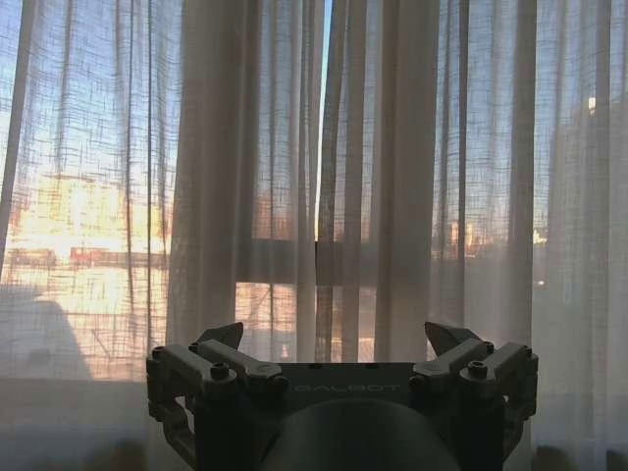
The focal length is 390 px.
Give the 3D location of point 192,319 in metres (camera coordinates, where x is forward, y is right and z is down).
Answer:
(1.749, -0.556, 0.358)

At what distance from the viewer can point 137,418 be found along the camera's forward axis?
5.165 feet

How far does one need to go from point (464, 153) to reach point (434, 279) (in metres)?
0.56

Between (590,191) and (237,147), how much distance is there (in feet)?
5.13

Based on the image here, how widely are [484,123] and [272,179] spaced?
3.217 feet

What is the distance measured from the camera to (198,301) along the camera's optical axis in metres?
1.75

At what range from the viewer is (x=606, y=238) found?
5.176 feet

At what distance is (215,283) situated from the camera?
176.5 centimetres

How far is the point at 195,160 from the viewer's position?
1.79 meters

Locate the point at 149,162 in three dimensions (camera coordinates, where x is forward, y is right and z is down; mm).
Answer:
(1765, -760, -357)

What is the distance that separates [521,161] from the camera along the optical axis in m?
1.72

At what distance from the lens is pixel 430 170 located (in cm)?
162.9

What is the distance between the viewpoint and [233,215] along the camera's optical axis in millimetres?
1784

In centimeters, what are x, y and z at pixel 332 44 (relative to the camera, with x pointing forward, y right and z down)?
(167.0, 7.1, -84.9)

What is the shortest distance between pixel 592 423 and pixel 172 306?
1866 mm

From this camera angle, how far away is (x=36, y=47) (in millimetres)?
1777

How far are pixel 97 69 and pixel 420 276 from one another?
1778 mm

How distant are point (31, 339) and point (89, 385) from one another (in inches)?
13.37
